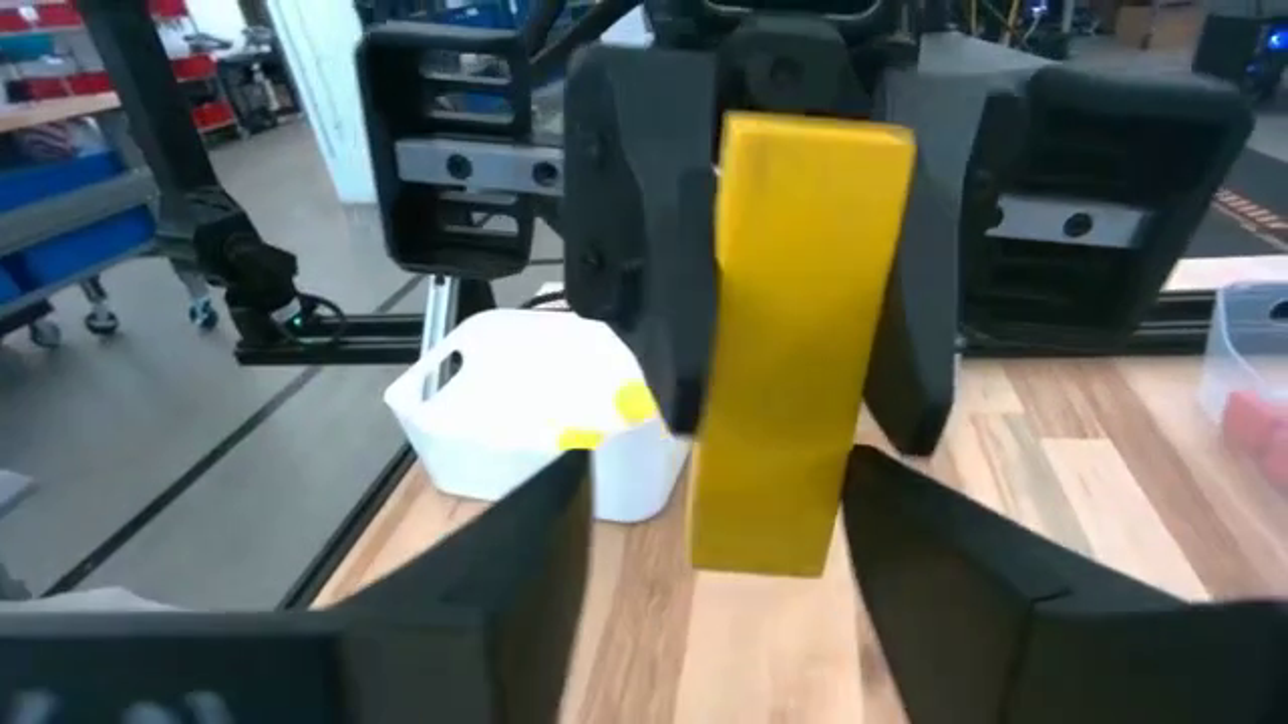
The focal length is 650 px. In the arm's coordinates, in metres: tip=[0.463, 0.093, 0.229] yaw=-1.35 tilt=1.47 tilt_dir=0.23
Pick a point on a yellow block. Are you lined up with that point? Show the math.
Yellow block: at (797, 344)
Where the gripper would land if lowered straight down: (716, 478)
Error right in the picture ~ 0.014 m
Error up in the picture ~ -0.003 m
Picture right, in the arm's axes = (cos(yaw), sin(yaw)) = (cos(-1.35), sin(-1.35)) = (0.219, -0.976)
Picture up, in the arm's axes = (-sin(yaw), cos(yaw)) = (0.976, 0.219)
Move = error right * picture right + error up * picture up = 0.014 * (0.219, -0.976) + (-0.003) * (0.976, 0.219) = (0.000, -0.014) m
New position = tip + move = (0.463, 0.093) + (0.000, -0.014) = (0.463, 0.079) m
Length of the move = sqrt(0.000**2 + (-0.014)**2) = 0.014 m
Lined up (within 0.02 m)? 0.014 < 0.02, so yes
